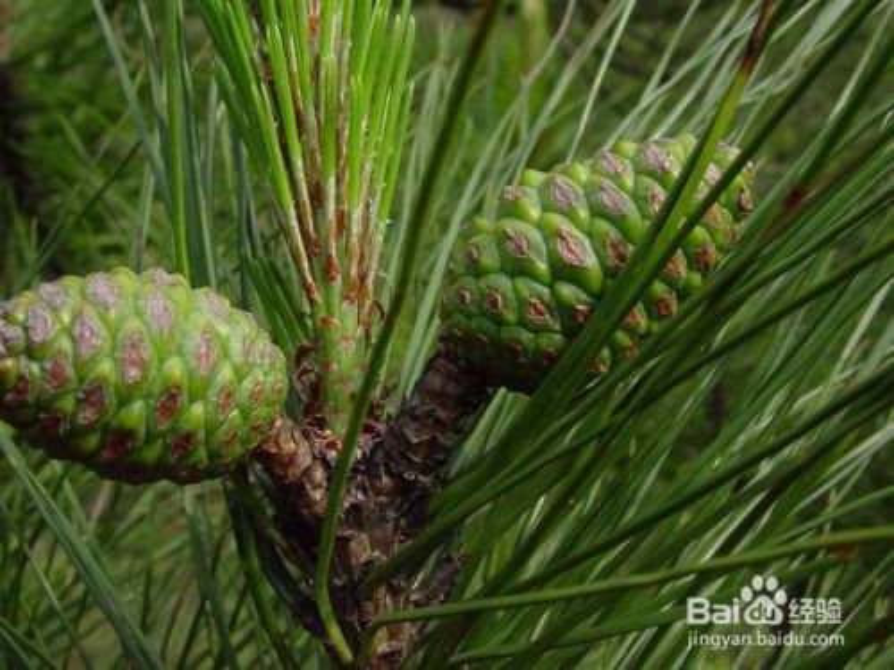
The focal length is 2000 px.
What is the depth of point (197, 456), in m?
0.305
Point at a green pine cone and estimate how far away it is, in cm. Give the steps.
Location: (578, 258)
Endpoints: (446, 336), (735, 154)
Apparent size = √((735 − 446)² + (336 − 154)²) = 342 px
Real size ≈ 5.3 cm
Distance from the camera = focal length × real size ÷ apparent size = 2000 × 5.3 ÷ 342 = 31.0 cm
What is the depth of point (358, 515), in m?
0.328
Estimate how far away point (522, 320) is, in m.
0.309
